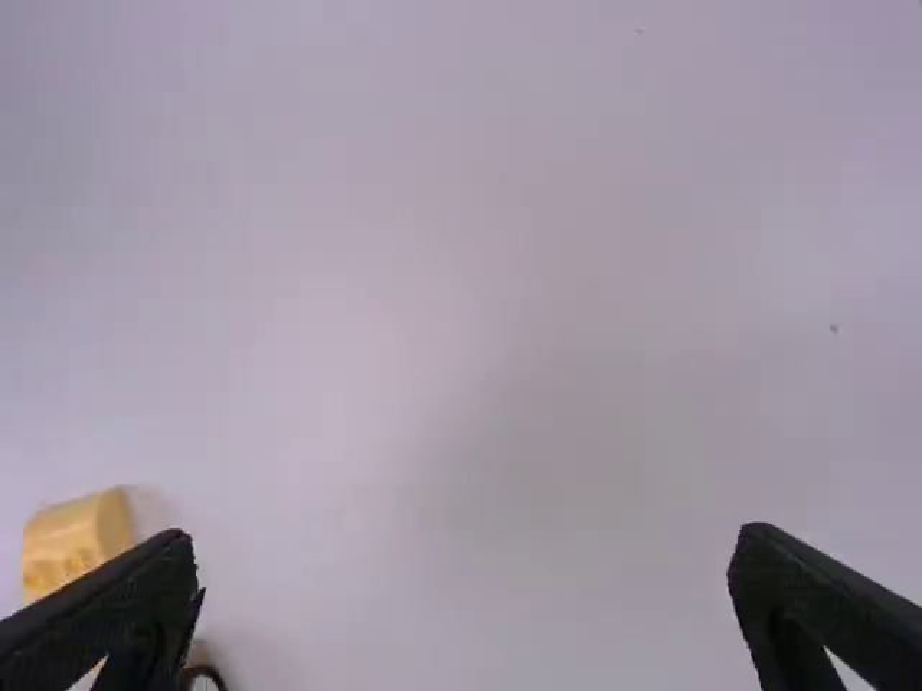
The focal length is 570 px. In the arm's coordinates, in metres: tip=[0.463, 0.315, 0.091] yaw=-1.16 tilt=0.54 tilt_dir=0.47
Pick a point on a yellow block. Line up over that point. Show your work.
Yellow block: pixel (75, 542)
Where the gripper would land: (480, 472)
Error right in the image ≈ -0.147 m
Error up in the image ≈ -0.023 m
Image right, in the arm's axes = (cos(yaw), sin(yaw)) = (cos(-1.16), sin(-1.16)) = (0.399, -0.917)
Image up, in the arm's axes = (-sin(yaw), cos(yaw)) = (0.917, 0.399)
Move = error right × image right + error up × image up = -0.147 × (0.399, -0.917) + (-0.023) × (0.917, 0.399) = (-0.080, 0.126) m
Target = tip + move = (0.463, 0.315) + (-0.080, 0.126) = (0.383, 0.441) m
Length of the move = √((-0.080)² + 0.126²) = 0.149 m
Already lined up (within 0.02 m)? 0.149 ≥ 0.02, so no
